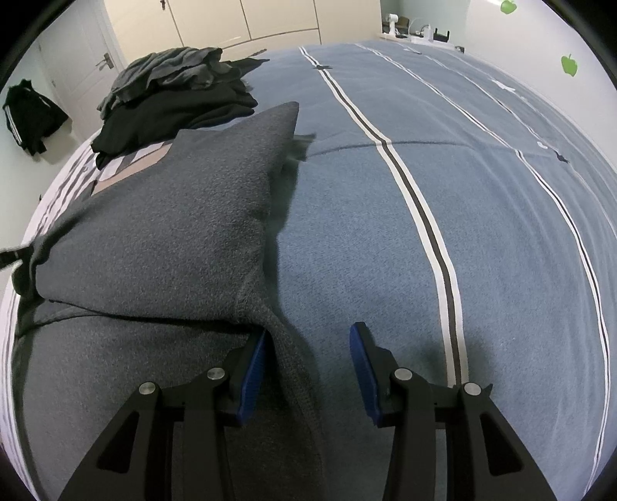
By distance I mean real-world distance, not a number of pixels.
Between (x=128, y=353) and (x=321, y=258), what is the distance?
0.14 m

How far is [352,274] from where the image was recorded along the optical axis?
0.432ft

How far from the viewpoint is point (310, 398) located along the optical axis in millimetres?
100

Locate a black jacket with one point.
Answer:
(31,115)

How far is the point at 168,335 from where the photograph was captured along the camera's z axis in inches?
4.54

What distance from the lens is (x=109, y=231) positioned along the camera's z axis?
0.12 m

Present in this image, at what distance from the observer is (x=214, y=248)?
0.383 ft

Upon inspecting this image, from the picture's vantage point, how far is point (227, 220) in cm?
12.4

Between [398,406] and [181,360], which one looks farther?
[181,360]

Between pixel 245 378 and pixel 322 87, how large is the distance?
1.293 ft

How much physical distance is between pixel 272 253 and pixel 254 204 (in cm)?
3.2

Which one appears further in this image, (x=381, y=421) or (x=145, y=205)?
(x=145, y=205)

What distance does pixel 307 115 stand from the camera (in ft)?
0.82

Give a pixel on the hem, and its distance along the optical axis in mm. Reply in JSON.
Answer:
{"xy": [292, 370], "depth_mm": 101}

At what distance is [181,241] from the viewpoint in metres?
0.12

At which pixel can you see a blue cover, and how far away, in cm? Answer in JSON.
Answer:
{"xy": [443, 200], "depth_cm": 14.8}

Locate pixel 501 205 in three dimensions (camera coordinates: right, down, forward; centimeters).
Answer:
(15.6, -5.1, 14.0)

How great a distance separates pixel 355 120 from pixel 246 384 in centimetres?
26.6

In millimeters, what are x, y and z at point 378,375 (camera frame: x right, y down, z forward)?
(25, 38, 76)
